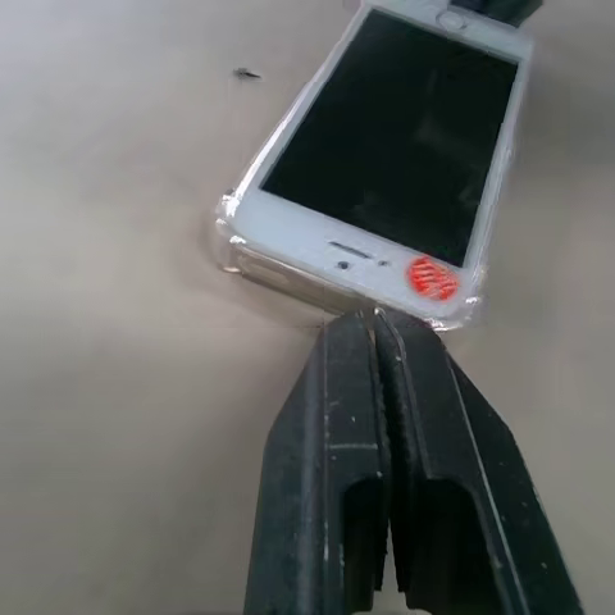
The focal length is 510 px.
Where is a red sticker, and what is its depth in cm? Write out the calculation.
Pixel: (431, 278)
Endpoints: (409, 267), (454, 294)
Span in the image = √((454 − 409)² + (294 − 267)²) = 52 px
True span ≈ 1.1 cm
Depth = focal length × true span / span in the image = 510 × 1.1 / 52 = 10.8 cm
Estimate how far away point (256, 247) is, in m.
0.105
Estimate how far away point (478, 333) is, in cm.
12.0
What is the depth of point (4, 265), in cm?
10.0
